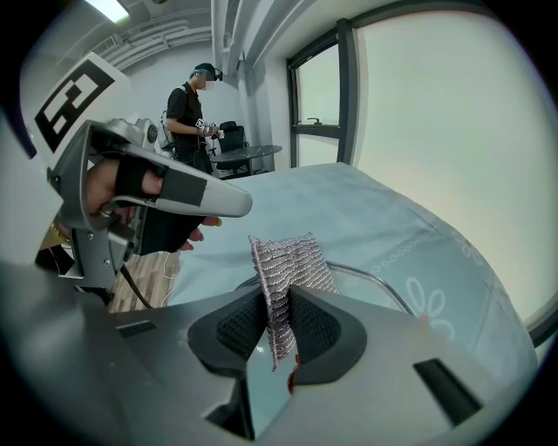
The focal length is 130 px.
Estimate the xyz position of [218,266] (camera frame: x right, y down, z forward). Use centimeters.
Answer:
(-10.8, 8.6, 22.1)

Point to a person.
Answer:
(188, 114)

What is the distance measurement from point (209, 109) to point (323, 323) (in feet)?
9.46

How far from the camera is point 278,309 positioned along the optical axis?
0.294ft

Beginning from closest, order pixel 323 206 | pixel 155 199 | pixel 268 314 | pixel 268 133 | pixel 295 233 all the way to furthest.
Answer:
pixel 155 199 → pixel 268 314 → pixel 295 233 → pixel 323 206 → pixel 268 133

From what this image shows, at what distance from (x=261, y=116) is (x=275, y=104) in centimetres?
47.0

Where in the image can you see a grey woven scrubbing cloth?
(285, 266)

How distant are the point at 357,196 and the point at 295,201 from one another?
208 millimetres

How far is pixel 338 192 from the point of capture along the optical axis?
40.8 centimetres

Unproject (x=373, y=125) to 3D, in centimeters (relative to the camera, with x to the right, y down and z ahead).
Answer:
(65.7, -64.8, 66.1)

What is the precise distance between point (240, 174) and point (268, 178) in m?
2.12

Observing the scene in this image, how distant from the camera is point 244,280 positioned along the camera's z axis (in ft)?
0.65

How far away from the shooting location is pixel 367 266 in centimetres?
20.1

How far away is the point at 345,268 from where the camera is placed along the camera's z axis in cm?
20.2

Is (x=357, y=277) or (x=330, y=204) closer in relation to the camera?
(x=357, y=277)

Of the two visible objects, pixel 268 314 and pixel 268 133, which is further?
pixel 268 133

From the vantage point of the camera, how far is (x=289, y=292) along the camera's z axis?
95mm

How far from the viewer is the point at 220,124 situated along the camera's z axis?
1.95 meters

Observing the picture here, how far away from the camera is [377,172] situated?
770 millimetres
